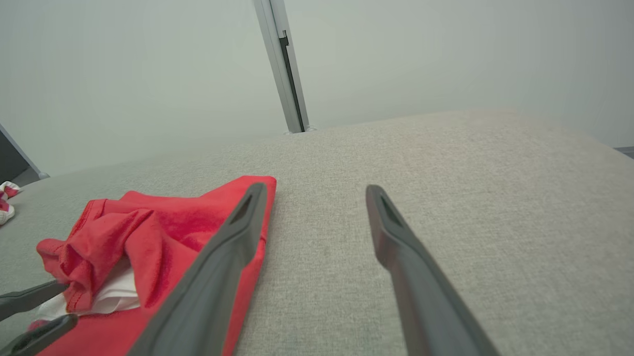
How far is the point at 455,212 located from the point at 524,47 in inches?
24.07

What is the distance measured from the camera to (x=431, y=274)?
0.067m

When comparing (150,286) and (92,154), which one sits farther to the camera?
(92,154)

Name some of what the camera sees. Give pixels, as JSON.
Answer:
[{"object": "garment", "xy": [160, 226]}]

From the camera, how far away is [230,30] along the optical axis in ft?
1.974

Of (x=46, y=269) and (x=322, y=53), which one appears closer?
(x=46, y=269)

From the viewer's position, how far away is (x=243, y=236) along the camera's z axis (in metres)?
0.080

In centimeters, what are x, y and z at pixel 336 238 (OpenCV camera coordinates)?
(1.7, 5.2, 21.9)

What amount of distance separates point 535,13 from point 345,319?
75.1cm

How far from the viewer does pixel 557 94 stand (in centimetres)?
62.0

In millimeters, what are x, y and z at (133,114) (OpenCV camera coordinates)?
(-550, -190, 745)

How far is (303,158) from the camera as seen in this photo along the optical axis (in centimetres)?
34.3

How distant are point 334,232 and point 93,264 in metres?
0.179

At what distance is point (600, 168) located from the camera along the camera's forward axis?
0.766 feet

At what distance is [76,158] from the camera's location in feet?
2.812

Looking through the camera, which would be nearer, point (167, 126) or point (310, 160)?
point (310, 160)

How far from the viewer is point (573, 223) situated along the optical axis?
190 millimetres

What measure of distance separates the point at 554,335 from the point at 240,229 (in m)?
0.187
